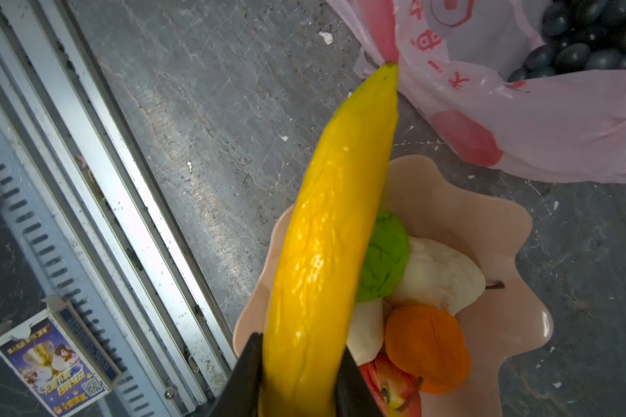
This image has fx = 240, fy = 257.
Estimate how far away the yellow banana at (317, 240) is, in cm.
8.0
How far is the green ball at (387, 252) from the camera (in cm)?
15.4
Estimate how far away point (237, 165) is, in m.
0.226
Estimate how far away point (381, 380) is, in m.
0.186
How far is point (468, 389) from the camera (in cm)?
22.4
